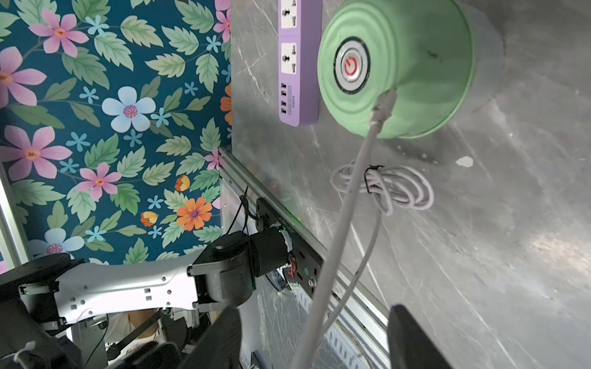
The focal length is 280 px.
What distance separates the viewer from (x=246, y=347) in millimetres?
826

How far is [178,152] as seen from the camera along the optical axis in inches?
26.32

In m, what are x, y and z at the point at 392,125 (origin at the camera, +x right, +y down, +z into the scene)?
(0.055, -0.031, 0.156)

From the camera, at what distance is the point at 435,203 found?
0.832 ft

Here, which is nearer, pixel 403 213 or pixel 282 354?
pixel 403 213

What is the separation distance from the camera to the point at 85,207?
0.610 m

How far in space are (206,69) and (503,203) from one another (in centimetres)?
59.9

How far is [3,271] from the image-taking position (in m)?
0.557

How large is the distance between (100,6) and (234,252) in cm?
45.7

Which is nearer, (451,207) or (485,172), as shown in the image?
(485,172)

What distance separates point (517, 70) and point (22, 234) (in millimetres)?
748

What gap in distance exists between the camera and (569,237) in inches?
7.09

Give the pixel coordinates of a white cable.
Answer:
(348,220)

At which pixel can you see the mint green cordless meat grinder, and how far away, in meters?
(401,57), 0.136 meters

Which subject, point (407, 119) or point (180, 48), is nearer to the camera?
point (407, 119)

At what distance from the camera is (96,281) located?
42.1 centimetres

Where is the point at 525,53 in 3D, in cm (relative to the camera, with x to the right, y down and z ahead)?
(15.2, -8.1, 17.5)

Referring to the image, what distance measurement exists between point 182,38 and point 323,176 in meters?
0.424

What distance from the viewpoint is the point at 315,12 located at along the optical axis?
316mm
